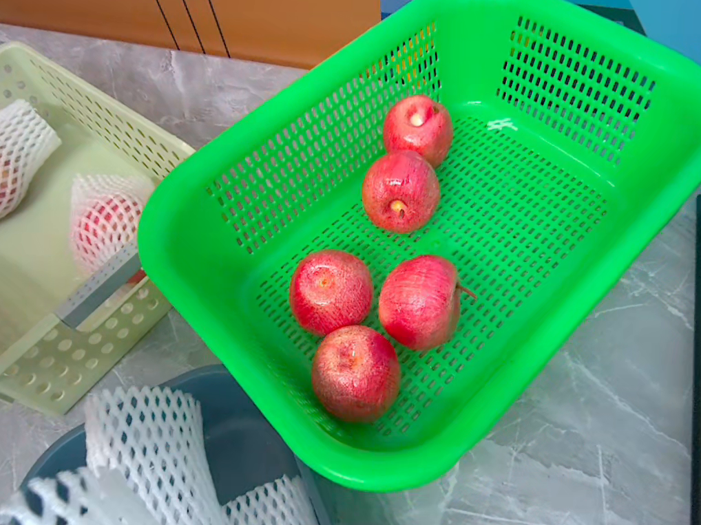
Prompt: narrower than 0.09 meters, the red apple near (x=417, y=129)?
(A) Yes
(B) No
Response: A

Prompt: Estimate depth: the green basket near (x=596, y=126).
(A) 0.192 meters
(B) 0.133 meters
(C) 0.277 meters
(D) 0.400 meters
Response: D

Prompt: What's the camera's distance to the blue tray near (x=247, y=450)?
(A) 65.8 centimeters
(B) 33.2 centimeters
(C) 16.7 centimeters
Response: B

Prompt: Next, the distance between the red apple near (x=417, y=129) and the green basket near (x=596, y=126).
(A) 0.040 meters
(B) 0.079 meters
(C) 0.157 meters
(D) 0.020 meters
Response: C

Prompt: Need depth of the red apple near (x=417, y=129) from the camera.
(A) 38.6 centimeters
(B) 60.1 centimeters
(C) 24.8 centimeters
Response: A

